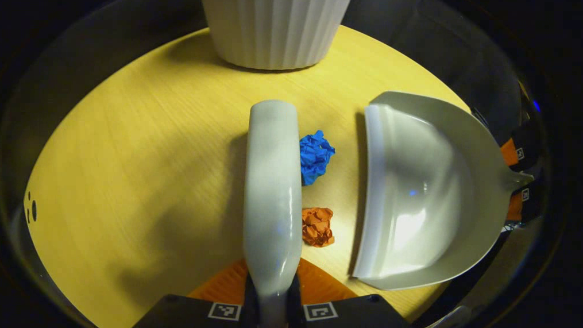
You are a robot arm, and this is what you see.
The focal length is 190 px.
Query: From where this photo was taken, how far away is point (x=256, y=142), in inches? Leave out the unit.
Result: 4.6
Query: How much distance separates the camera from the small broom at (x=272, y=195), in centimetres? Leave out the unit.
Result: 10.4
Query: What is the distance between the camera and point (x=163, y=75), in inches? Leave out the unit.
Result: 7.9
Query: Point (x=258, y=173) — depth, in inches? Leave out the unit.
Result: 4.3
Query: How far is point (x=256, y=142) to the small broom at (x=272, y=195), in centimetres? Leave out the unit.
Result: 4.1
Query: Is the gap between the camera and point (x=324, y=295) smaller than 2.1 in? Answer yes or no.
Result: no
